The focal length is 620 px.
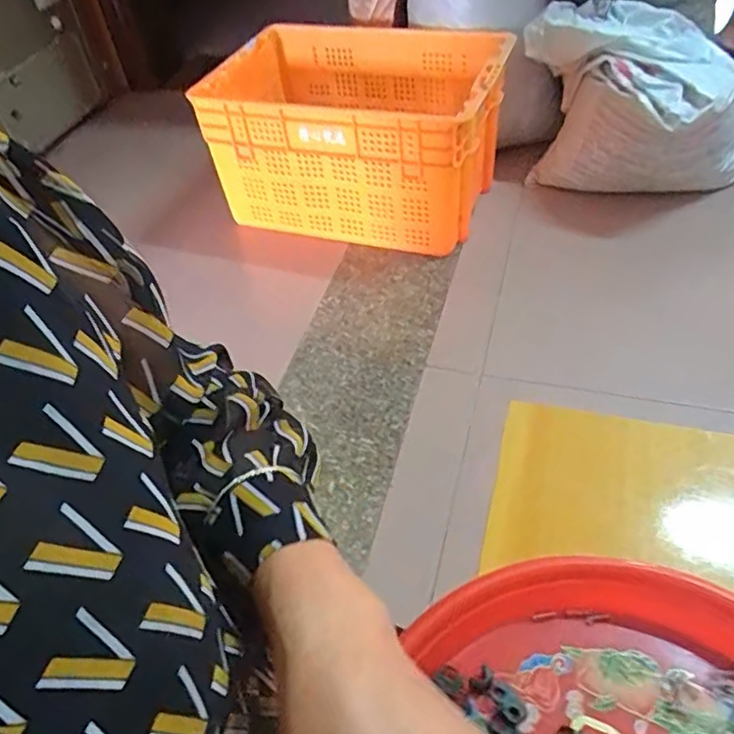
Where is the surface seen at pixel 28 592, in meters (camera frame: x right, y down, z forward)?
(-0.096, 0.064, 0.176)

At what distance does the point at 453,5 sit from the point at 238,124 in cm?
51.5

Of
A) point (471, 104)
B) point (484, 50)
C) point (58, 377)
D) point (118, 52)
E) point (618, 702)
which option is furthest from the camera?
point (118, 52)

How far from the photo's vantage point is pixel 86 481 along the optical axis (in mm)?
202

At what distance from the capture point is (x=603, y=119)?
1280 millimetres

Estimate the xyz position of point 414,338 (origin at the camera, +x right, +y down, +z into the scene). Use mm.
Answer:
(90, -53, 1171)

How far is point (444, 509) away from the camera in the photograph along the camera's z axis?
3.322 ft

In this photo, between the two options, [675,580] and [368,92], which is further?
[368,92]

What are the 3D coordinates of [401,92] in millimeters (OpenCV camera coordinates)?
(81, -646, 1460)

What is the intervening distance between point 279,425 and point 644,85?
1.17 metres

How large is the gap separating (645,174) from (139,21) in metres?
1.53

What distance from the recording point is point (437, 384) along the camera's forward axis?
1134 mm

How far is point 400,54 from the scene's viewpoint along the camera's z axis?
1.42 meters

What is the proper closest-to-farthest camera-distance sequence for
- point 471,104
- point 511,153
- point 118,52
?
point 471,104, point 511,153, point 118,52

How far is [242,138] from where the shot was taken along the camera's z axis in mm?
1261

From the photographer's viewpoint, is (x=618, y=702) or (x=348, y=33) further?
(x=348, y=33)

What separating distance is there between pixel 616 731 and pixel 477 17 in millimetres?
1342

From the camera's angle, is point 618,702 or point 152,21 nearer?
point 618,702

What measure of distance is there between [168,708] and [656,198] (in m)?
1.48

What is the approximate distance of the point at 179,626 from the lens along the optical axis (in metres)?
0.21

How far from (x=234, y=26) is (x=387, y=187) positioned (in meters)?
0.94

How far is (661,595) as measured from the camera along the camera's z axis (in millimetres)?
298

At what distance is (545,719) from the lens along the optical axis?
11.10 inches
